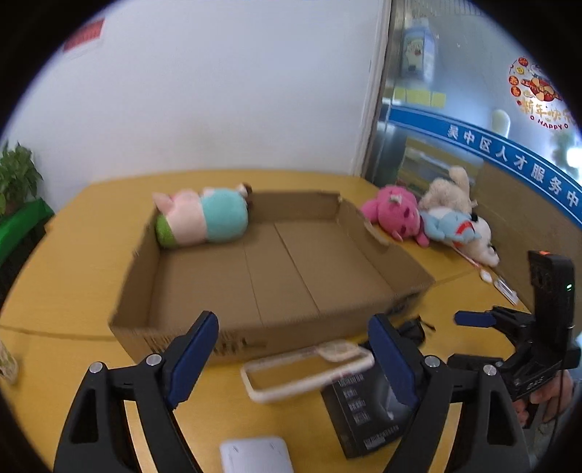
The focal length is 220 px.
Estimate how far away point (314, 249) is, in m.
0.48
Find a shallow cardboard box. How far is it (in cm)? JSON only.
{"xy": [306, 278], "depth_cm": 39.7}
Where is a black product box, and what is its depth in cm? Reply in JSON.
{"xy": [366, 414], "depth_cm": 17.8}
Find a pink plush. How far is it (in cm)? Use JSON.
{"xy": [393, 209], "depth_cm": 56.3}
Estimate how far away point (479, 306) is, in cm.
39.7
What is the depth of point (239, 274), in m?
0.38
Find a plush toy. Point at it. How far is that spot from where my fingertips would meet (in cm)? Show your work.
Where the fingertips would meet: at (291, 310), depth ≈ 13.1 cm
Plush toy: at (215, 215), depth ≈ 39.3 cm
Ahead = object depth − fingertip depth = 39.3 − 13.1 = 26.2 cm
Right of the fingertips ≈ -14.2 cm
Down from the fingertips ≈ -10.1 cm
Distance = √(ahead² + right² + down²) = √(26.2² + (-14.2)² + (-10.1)²) = 31.5 cm
